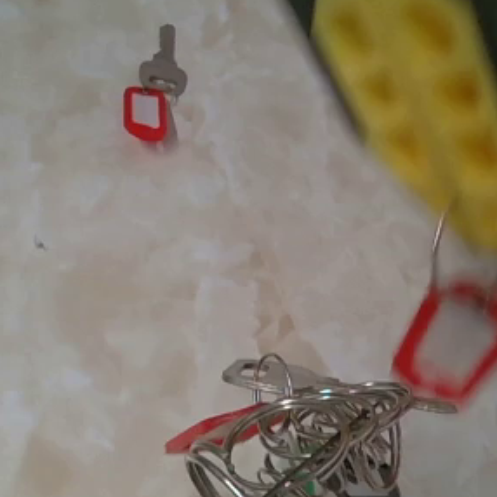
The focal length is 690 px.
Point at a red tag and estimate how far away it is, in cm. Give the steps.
Location: (143, 105)
Edge pixels: (124, 114), (167, 114)
Span in the image = 167 - 124 = 43 px
Real span ≈ 2.2 cm
Distance = focal length · real span / span in the image = 690 · 2.2 / 43 = 35.3 cm
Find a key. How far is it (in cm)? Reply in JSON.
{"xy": [159, 72], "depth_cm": 37.3}
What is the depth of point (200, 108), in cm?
36.9
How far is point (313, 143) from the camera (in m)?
0.37
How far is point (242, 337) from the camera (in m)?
0.32
